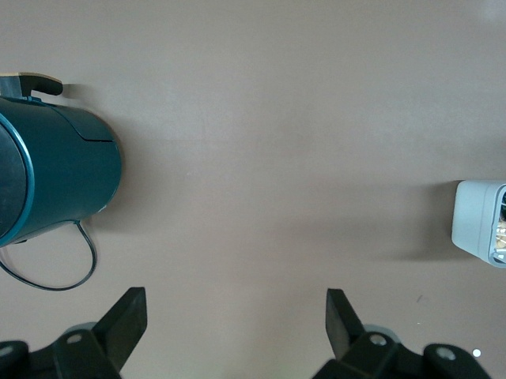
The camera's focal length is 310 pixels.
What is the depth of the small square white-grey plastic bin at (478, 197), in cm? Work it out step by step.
Actual size ≈ 14.4 cm
Edge pixels: (479, 180), (479, 257)
Size in pixels = 257 − 180 = 77 px
Distance from the camera = focal length × actual size ÷ size in pixels = 310 × 14.4 ÷ 77 = 58.0 cm
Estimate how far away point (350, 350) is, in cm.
10.2
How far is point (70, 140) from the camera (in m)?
0.474
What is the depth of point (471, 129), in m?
0.617
